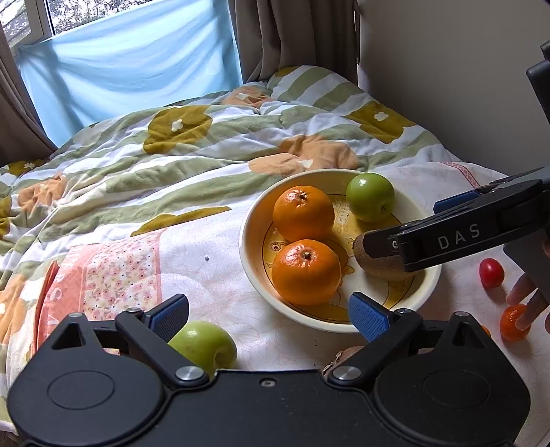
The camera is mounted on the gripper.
Input: Quick one: the spot at column 375, row 244 or the brown kiwi at column 376, row 267, which is farther out from the camera?
Output: The brown kiwi at column 376, row 267, by depth.
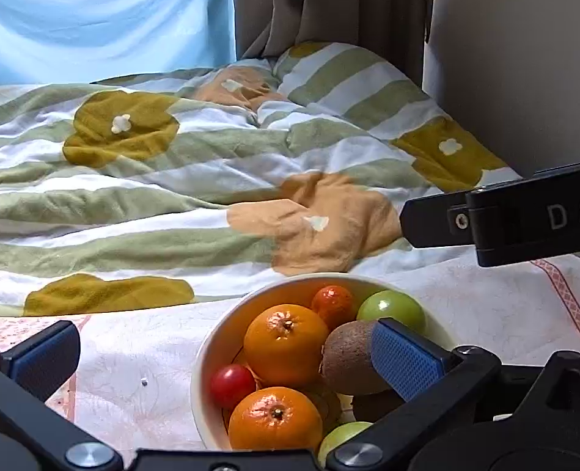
Input: Quick one: the spot at column 145, row 44 or the small mandarin at column 332, row 303, which is farther out from the camera?
Output: The spot at column 145, row 44, by depth.
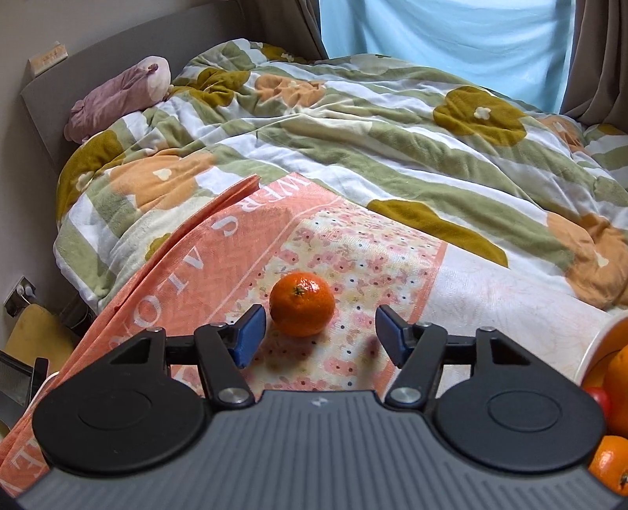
Input: Quick one: the pink plush toy at column 118, row 95 or the small mandarin at column 302, row 304, which is farther out from the camera?
Output: The pink plush toy, by depth.
